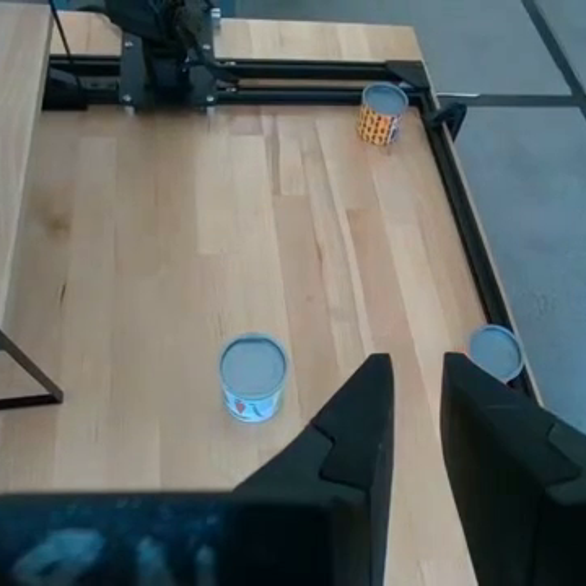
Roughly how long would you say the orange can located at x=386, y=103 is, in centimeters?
Along its longest axis, the orange can located at x=386, y=103 measures 8.3 centimeters.
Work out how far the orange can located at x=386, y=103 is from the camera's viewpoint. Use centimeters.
From the lens, the orange can located at x=386, y=103 is about 72.9 centimeters away.
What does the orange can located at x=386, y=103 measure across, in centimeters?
For the orange can located at x=386, y=103, the width is 5.6 centimeters.
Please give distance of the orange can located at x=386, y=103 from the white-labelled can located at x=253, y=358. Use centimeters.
A straight line from the orange can located at x=386, y=103 to the white-labelled can located at x=253, y=358 would be 42.2 centimeters long.
